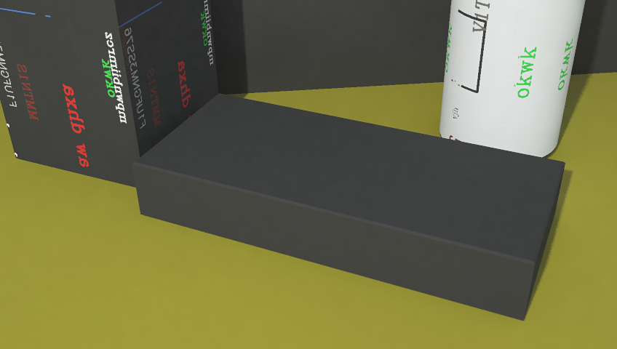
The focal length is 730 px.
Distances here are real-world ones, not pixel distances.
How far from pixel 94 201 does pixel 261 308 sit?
0.323 ft

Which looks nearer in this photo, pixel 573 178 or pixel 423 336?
pixel 423 336

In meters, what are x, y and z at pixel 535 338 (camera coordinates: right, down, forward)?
(0.073, 0.053, 0.236)

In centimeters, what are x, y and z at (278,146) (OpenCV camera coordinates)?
(-1.2, -1.1, 29.0)

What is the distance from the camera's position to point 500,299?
241mm

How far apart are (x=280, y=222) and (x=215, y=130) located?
0.059 meters

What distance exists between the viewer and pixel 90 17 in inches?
10.78

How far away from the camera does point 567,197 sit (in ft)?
0.991

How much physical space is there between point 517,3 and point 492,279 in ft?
0.357

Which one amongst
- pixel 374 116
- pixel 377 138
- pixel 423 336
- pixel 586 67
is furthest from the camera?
pixel 586 67

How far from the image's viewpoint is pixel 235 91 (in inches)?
15.22

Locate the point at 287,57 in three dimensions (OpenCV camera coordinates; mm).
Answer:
(-11, -61, 379)

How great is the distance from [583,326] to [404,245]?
2.50 inches

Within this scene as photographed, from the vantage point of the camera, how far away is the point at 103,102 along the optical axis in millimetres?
294

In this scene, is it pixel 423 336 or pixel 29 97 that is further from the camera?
pixel 29 97

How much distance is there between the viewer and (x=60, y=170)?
0.326 metres

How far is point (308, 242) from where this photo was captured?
26.4cm

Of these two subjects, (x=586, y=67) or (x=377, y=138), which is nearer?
(x=377, y=138)

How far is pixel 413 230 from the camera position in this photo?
243 millimetres

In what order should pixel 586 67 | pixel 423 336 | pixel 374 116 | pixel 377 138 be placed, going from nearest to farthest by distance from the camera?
pixel 423 336 → pixel 377 138 → pixel 374 116 → pixel 586 67

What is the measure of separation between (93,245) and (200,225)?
41 mm

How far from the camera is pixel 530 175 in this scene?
270 millimetres

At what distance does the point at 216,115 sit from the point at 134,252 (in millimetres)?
71
